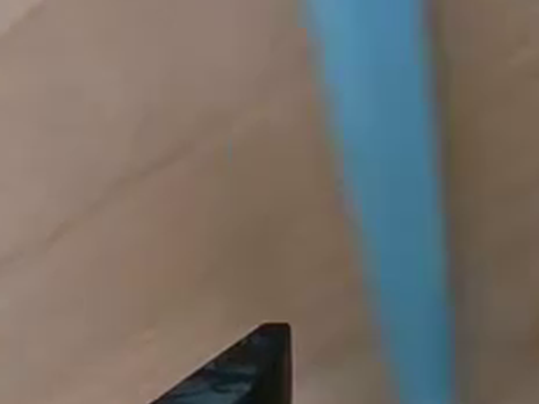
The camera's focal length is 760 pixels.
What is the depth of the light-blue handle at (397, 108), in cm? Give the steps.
Real size ~ 1.4 cm
Edges: (330, 116), (434, 104)
Size in pixels = sqrt((434 - 330)**2 + (116 - 104)**2) = 105 px
Depth = focal length * real size / size in pixels = 760 * 1.4 / 105 = 10.1 cm
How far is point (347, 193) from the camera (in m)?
0.108
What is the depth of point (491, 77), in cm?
10.3
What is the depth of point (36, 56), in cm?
10.6
